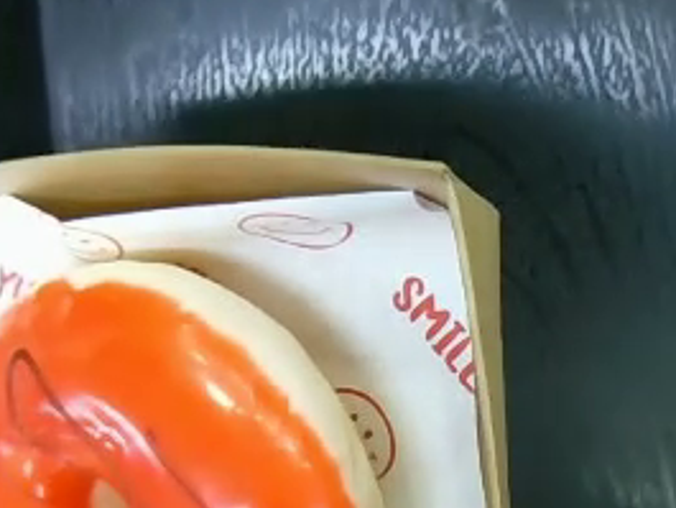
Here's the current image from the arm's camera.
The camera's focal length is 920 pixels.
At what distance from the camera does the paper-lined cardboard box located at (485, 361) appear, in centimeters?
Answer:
13.7
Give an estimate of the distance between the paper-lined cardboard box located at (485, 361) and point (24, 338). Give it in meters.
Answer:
0.075
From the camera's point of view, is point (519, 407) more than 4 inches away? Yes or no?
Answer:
Yes
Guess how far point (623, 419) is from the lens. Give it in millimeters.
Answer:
252
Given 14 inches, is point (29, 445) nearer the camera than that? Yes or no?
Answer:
Yes
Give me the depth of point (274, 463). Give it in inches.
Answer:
5.2
